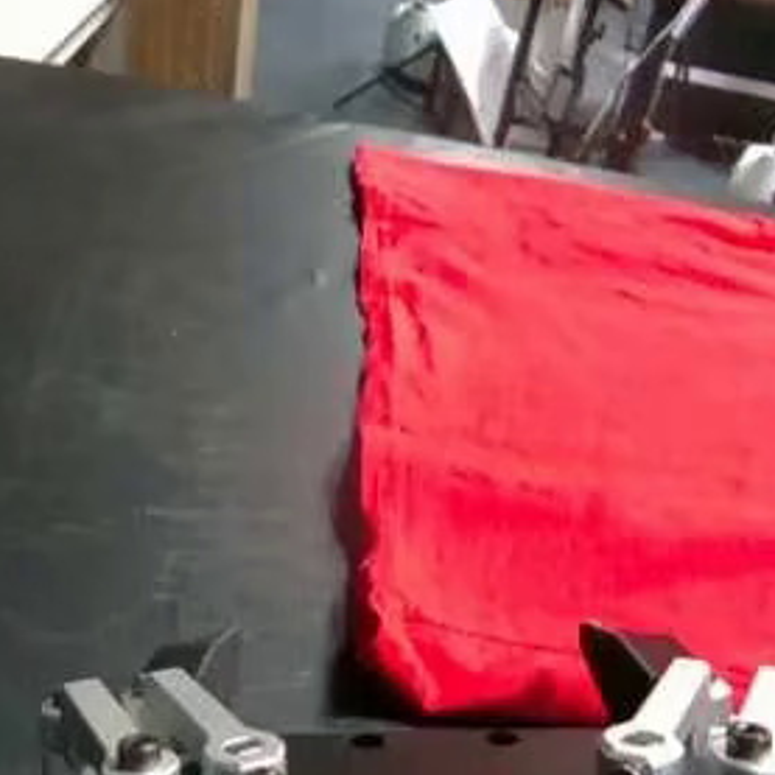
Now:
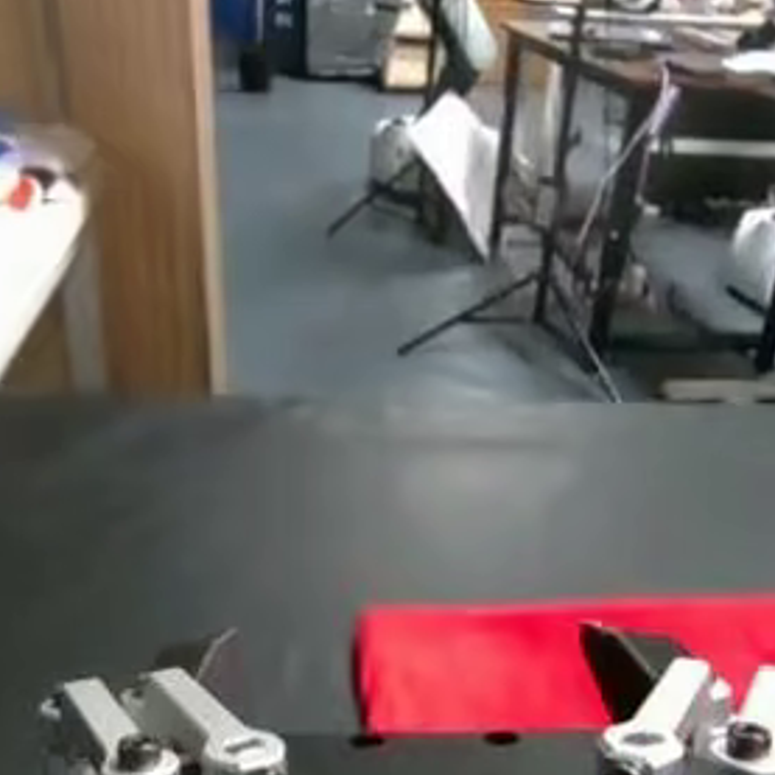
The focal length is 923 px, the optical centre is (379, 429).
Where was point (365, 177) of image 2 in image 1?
[376, 60]
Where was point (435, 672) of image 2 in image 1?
[452, 300]
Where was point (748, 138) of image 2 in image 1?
[763, 79]
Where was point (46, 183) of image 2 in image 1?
out of view
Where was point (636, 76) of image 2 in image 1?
out of view
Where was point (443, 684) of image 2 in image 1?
[459, 307]
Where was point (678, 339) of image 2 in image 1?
hidden
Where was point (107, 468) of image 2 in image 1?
[159, 133]
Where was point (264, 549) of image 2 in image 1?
[303, 206]
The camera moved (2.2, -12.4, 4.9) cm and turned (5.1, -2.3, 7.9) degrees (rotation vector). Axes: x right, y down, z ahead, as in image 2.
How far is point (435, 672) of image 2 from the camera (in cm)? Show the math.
Same point in image 1: (452, 300)
Lens distortion: small
Corrected for the turn = (452, 300) rotated by (-5.1, 2.3, -7.9) degrees = (476, 371)
Parallax in y = 371 - 672 = -301 px
Pixels from centre = 371 - 429 = -58 px
Depth = (focal length × move down - pixels from centre × move ahead) / parallax = (923 × (-12.4) - (-58) × 4.9) / (-301) = (-11445.2 - (-284.2)) / (-301) = -11161 / (-301) = 37.1 cm
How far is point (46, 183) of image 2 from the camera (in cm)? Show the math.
Same point in image 1: out of view, so can't triangulate
Estimated depth ≈ 89.3 cm
